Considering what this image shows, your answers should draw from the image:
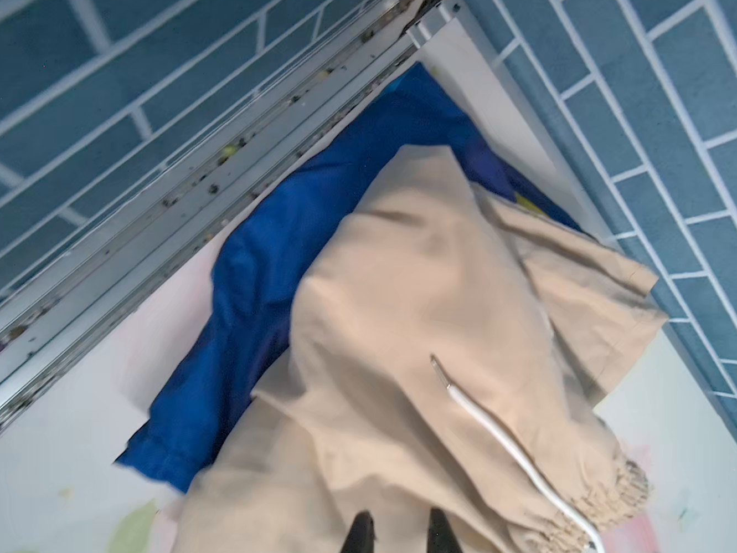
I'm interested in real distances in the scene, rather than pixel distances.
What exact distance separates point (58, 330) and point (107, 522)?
11.4cm

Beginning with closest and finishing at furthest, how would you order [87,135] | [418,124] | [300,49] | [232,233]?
[87,135] < [232,233] < [418,124] < [300,49]

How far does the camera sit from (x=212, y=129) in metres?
0.321

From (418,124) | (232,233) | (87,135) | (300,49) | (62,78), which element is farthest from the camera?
(300,49)

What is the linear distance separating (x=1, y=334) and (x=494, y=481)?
12.79 inches

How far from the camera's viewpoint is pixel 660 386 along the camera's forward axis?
39.7 centimetres

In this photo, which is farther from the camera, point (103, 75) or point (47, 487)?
point (47, 487)

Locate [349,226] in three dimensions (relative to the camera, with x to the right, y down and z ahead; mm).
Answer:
(-11, -27, 234)

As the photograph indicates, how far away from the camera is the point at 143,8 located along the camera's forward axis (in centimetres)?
18.4

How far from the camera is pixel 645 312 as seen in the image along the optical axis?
253 millimetres

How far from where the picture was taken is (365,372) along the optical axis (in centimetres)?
22.4

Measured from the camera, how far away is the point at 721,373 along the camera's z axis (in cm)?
39.1

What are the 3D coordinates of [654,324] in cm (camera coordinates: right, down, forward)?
(21.0, 3.3, 25.3)

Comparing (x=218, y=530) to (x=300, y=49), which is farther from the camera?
(x=300, y=49)

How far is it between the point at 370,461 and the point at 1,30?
224 millimetres

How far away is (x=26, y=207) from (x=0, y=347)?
0.296 ft

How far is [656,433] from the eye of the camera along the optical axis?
0.390 metres

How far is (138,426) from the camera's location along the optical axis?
0.792 feet

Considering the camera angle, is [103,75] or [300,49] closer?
[103,75]

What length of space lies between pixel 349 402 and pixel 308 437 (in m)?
0.028

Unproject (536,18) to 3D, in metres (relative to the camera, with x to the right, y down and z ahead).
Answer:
(0.146, -0.206, 0.325)

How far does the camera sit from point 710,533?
16.23 inches

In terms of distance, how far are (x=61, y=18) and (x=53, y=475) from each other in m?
0.222
